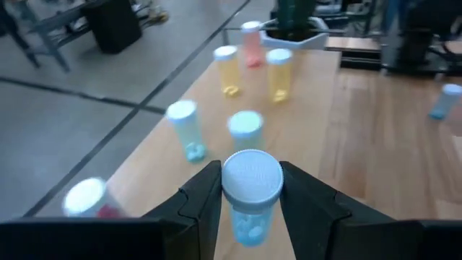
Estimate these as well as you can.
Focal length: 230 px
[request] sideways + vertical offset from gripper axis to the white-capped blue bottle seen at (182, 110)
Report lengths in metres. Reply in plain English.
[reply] Correction is 0.054 m left and 0.003 m up.
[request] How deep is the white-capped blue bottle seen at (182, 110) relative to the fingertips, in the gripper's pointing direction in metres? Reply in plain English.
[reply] About 0.101 m.
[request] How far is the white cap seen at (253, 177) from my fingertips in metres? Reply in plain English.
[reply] Around 0.014 m, I'd say.
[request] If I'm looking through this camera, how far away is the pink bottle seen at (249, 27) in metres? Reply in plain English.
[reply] It's about 0.326 m away.
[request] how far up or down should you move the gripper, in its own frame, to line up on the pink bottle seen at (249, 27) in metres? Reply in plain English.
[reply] Move 0.081 m up.
